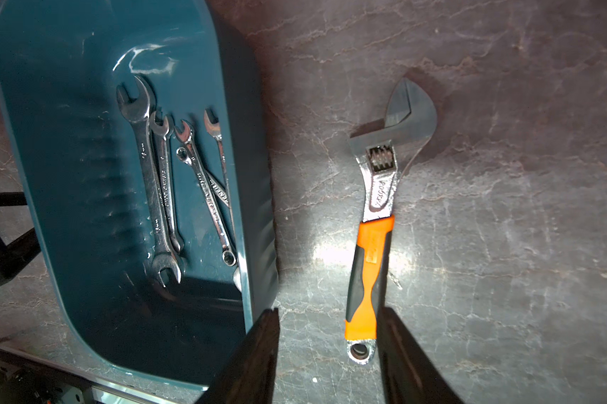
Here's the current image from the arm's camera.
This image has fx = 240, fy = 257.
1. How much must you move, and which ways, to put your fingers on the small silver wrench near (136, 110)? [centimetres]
16.1 left, 5.4 up, 14.3 forward
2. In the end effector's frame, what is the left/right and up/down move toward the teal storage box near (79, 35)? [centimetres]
17.7 left, 10.4 up
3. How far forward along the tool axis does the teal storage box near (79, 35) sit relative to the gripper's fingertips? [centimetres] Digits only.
13.3
